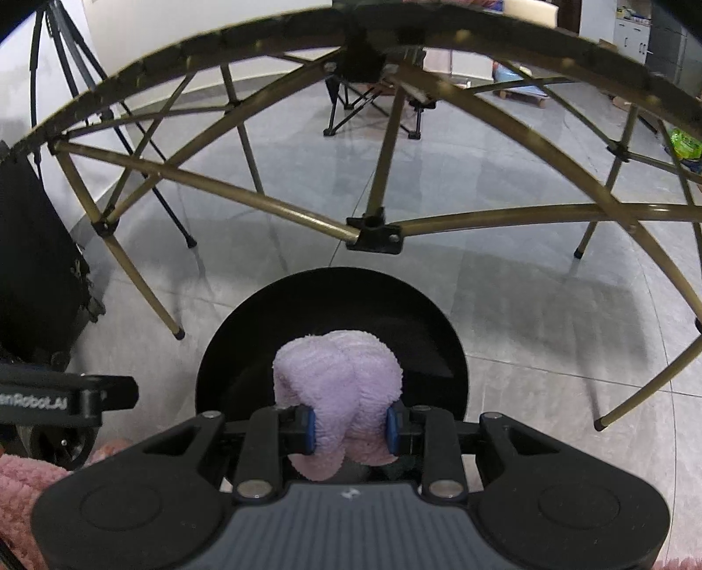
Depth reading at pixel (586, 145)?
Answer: ~102.9 centimeters
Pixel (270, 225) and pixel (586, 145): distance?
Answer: ~138.9 centimeters
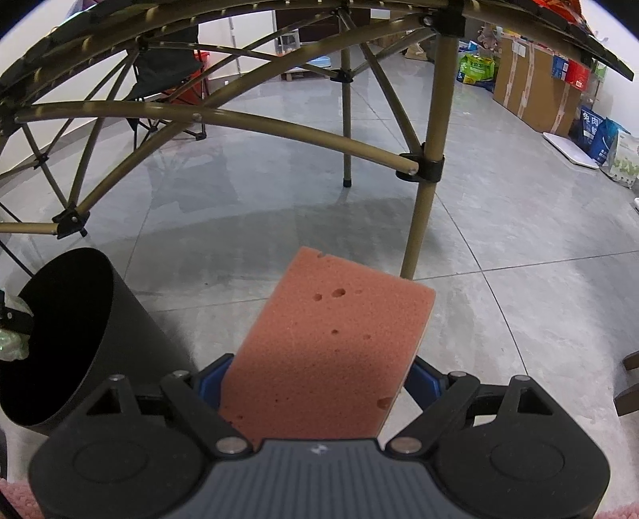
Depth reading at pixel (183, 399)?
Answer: ~7.4 centimeters
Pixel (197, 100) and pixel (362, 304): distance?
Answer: ~154.5 centimeters
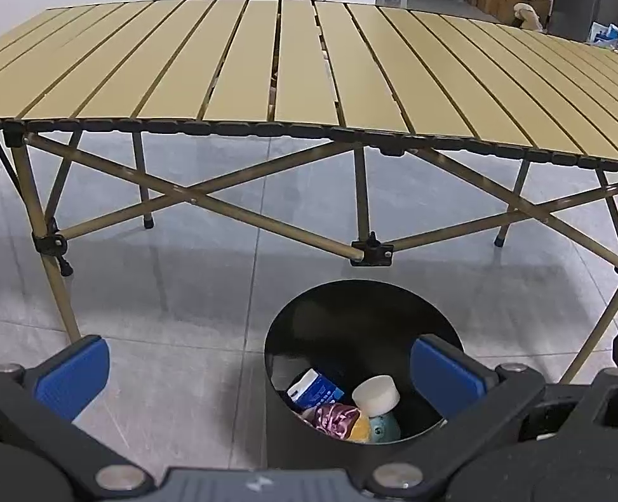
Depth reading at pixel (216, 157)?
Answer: ~128.4 centimeters
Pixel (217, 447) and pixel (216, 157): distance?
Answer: ~84.6 centimeters
